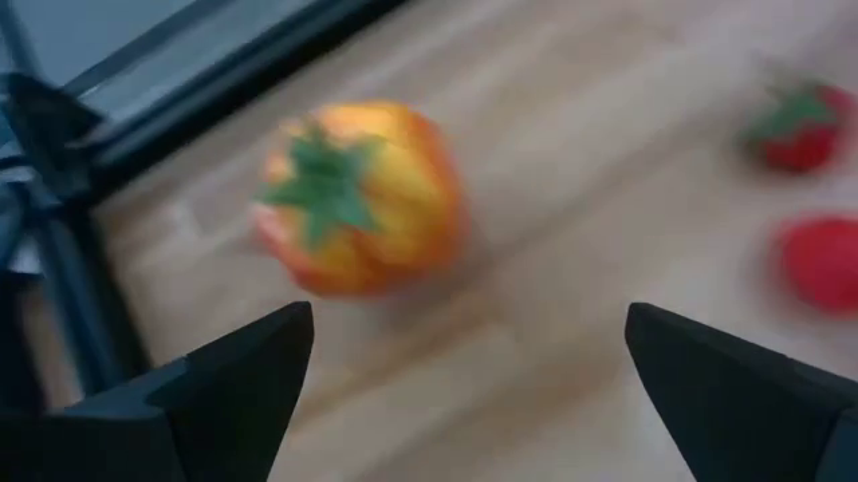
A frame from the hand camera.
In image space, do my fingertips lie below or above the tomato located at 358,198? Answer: Below.
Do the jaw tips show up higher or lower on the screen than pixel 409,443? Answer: Higher.
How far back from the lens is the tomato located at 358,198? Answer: Approx. 14.1 cm.
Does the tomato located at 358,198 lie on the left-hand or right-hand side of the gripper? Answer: Left.
